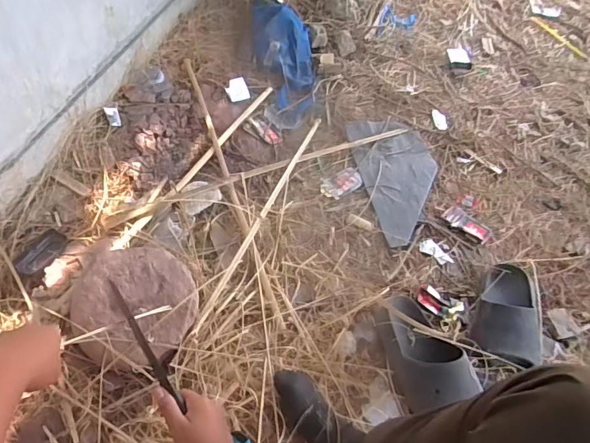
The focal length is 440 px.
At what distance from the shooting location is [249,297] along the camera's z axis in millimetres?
875

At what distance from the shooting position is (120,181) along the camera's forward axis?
37.80 inches

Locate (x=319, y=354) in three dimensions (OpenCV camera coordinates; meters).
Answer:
(0.043, 0.248, 0.818)

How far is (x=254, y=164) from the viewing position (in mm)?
1081

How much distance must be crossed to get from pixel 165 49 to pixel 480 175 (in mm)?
882

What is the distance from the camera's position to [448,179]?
112.9cm

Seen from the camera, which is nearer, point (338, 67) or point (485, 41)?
point (338, 67)

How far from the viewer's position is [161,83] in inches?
43.88

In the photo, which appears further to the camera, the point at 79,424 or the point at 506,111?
the point at 506,111

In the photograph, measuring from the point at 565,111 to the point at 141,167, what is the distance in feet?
3.726

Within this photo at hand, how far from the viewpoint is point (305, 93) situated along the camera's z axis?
123.2cm

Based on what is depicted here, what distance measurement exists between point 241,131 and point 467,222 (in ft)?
1.898

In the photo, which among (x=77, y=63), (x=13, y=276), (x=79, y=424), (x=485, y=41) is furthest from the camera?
(x=485, y=41)

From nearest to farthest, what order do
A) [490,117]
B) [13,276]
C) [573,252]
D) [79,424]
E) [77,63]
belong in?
[79,424]
[13,276]
[77,63]
[573,252]
[490,117]

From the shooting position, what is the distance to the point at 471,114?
4.119ft

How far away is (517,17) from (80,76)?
4.560 ft

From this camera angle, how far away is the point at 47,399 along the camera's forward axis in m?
0.685

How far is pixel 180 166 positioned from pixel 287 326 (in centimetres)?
45.9

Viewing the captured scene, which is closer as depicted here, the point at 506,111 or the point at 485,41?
the point at 506,111

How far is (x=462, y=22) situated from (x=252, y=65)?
73.0 cm

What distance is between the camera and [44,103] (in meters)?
0.843

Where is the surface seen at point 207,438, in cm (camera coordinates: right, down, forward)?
(-10.9, 27.2, 53.4)

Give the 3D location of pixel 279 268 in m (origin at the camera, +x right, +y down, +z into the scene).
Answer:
(-0.034, 0.099, 0.922)
